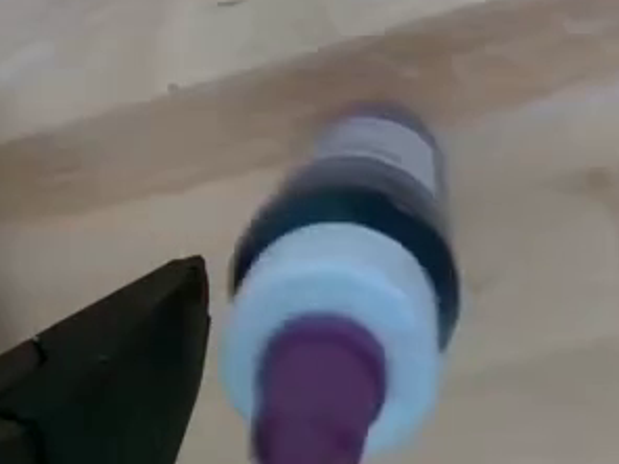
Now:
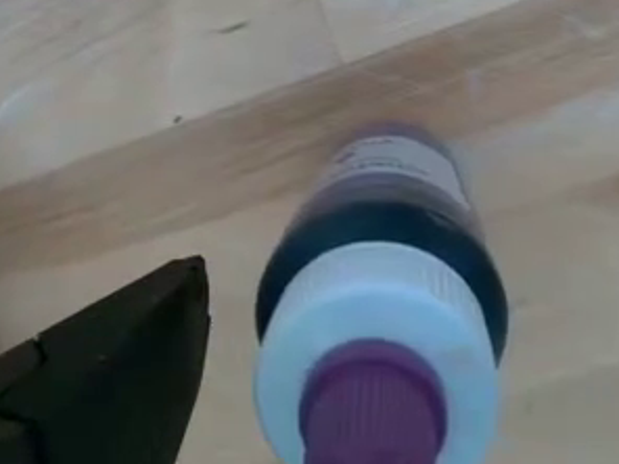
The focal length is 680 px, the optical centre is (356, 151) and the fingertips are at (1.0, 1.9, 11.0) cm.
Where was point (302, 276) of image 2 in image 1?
[272, 250]
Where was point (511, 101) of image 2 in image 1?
[496, 89]
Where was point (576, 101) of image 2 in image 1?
[559, 92]
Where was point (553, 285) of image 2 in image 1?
[521, 266]
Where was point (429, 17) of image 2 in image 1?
[422, 3]
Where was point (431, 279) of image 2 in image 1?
[388, 262]
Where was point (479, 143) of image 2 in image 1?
[462, 127]
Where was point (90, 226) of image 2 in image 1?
[88, 183]
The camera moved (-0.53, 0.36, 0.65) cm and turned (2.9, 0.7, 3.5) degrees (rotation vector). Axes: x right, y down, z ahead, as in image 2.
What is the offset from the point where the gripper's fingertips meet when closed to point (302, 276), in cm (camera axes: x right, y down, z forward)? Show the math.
Match in image 1: (272, 250)
Lens distortion: small
Corrected for the turn = (272, 250) rotated by (-2.9, -0.7, -3.5) degrees = (270, 291)
Shift in x = 270 - 302 = -32 px
Pixels from centre = 270 - 356 = -86 px
Depth = (focal length · move right - pixels from centre · move ahead) / shift = (680 · (-0.53) - (-86) · 0.65) / (-32) = (-360.4 - (-55.9)) / (-32) = -304.5 / (-32) = 9.5 cm
Right of the camera = (x - centre x) · depth / focal length = (302 - 356) · 9.5 / 680 = -0.8 cm
Down from the camera = (y - centre y) · depth / focal length = (276 - 151) · 9.5 / 680 = 1.7 cm
Offset = (right, down, depth) - fingertips = (-0.8, 1.7, 9.5) - (1.0, 1.9, 11.0) = (-1.8, -0.2, -1.5) cm
Between the fingers? yes
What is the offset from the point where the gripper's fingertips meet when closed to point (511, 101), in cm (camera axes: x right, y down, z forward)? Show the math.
Match in image 1: (496, 89)
Lens distortion: small
Corrected for the turn = (496, 89) rotated by (-2.9, -0.7, -3.5) degrees = (484, 116)
Shift in x = 484 - 511 = -27 px
Pixels from centre = 484 - 356 = 128 px
Depth = (focal length · move right - pixels from centre · move ahead) / shift = (680 · (-0.53) - 128 · 0.65) / (-27) = (-360.4 - 83.2) / (-27) = -443.6 / (-27) = 16.4 cm
Right of the camera = (x - centre x) · depth / focal length = (511 - 356) · 16.4 / 680 = 3.7 cm
Down from the camera = (y - centre y) · depth / focal length = (101 - 151) · 16.4 / 680 = -1.2 cm
Offset = (right, down, depth) - fingertips = (3.7, -1.2, 16.4) - (1.0, 1.9, 11.0) = (2.7, -3.1, 5.4) cm
Between the fingers? no
